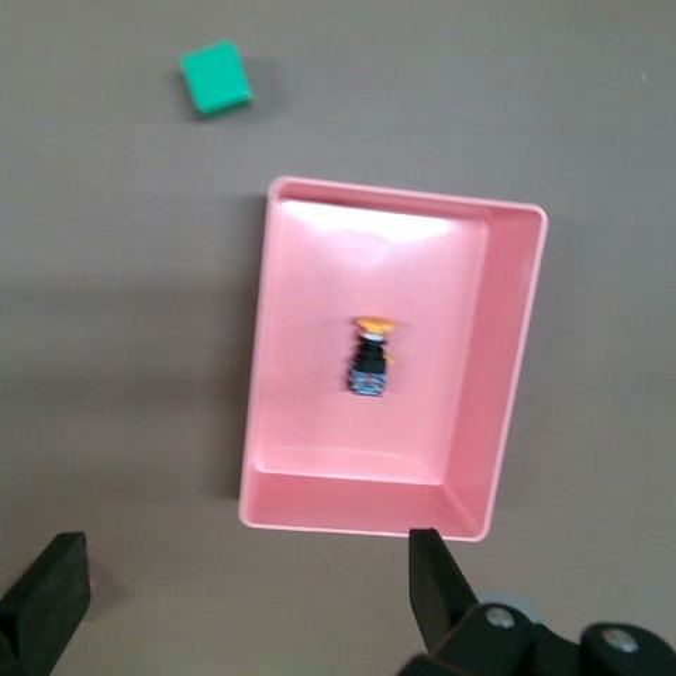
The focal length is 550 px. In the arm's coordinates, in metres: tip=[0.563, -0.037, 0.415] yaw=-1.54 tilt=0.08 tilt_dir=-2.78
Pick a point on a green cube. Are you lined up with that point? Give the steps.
Green cube: pixel (214, 69)
Spot straight below the gripper: (260, 335)
Offset right in the image ≈ -0.038 m
Offset up in the image ≈ 0.237 m
Image right, in the arm's axes = (cos(yaw), sin(yaw)) = (cos(-1.54), sin(-1.54)) = (0.031, -1.000)
Image up, in the arm's axes = (-sin(yaw), cos(yaw)) = (1.000, 0.031)
Move = offset right × image right + offset up × image up = -0.038 × (0.031, -1.000) + 0.237 × (1.000, 0.031) = (0.236, 0.045) m
Target = tip + move = (0.563, -0.037) + (0.236, 0.045) = (0.799, 0.008) m
Length of the move = √(0.236² + 0.045²) = 0.240 m
Lined up (within 0.02 m)? 0.240 ≥ 0.02, so no
